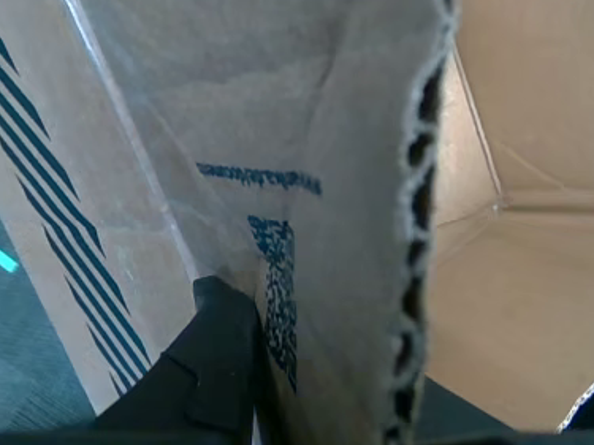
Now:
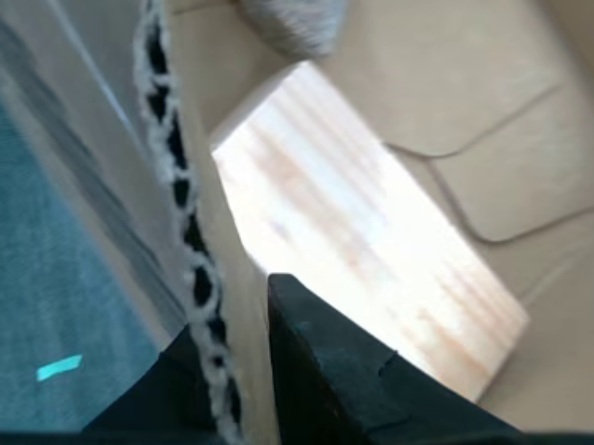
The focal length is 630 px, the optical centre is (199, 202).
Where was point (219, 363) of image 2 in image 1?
on the gripper
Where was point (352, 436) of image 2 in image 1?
on the gripper
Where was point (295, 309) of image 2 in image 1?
on the gripper
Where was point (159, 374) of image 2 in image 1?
on the gripper
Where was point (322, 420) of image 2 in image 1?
on the gripper
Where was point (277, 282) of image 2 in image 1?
on the gripper
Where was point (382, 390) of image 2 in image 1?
on the gripper
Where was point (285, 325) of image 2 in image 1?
on the gripper
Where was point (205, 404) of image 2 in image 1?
on the gripper
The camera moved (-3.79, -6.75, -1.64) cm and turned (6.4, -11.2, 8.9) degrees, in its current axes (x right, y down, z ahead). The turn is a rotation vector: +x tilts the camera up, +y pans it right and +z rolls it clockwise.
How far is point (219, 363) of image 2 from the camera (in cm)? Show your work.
Match in image 1: it moves with the camera, so can't triangulate
Estimated depth ≈ 7.0 cm
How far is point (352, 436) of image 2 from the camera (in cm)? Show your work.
Match in image 1: it moves with the camera, so can't triangulate
Estimated depth ≈ 6.2 cm
